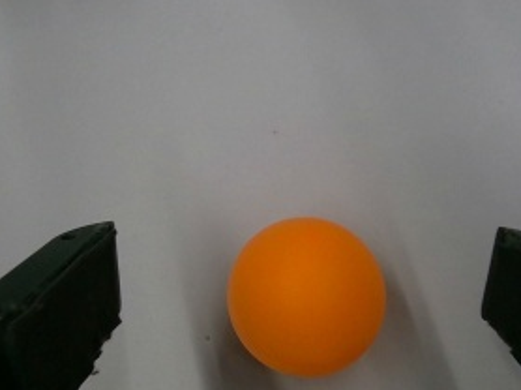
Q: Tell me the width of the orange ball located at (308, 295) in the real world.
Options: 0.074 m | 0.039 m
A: 0.039 m
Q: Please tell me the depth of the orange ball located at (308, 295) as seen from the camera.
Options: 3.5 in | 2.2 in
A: 3.5 in
